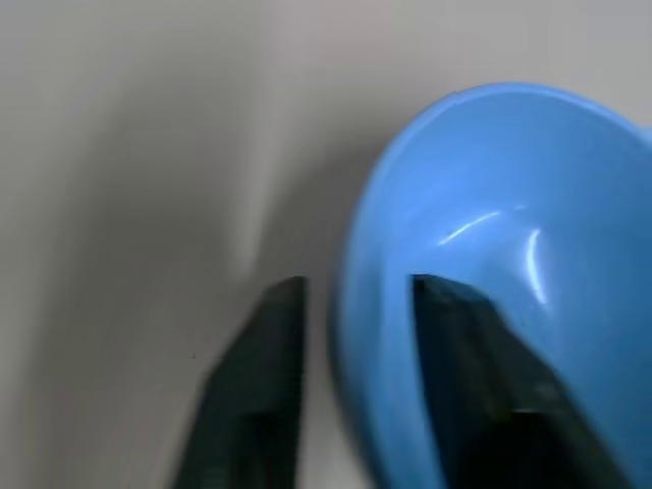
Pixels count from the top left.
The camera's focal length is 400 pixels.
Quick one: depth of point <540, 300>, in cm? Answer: 14.1cm
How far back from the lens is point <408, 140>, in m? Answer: 0.087m
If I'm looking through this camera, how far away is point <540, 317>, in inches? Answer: 5.5in
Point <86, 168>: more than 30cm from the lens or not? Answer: no
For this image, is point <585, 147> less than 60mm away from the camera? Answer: no
